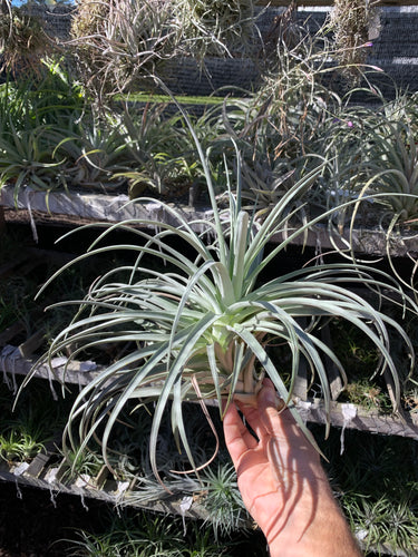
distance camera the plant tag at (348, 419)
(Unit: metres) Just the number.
1.33
